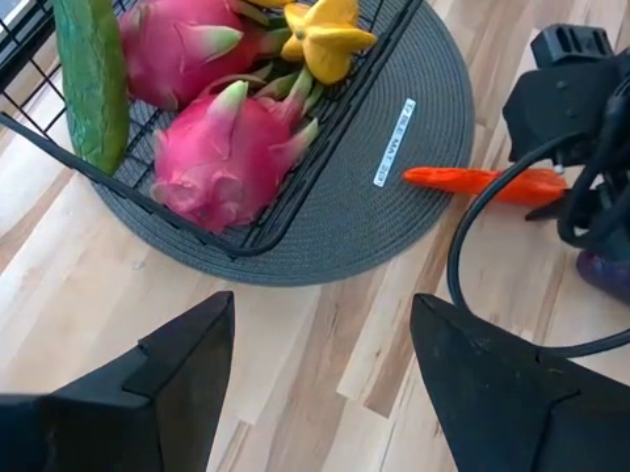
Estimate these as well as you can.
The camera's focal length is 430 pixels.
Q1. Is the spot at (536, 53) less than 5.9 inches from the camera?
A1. No

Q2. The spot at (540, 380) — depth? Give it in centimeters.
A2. ~6.5 centimeters

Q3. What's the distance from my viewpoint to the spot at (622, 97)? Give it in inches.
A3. ~10.0 inches

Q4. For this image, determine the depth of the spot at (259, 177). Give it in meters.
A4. ~0.286 meters

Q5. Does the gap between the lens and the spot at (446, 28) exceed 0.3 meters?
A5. Yes

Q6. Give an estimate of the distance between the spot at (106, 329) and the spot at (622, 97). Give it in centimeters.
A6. ~37.2 centimeters

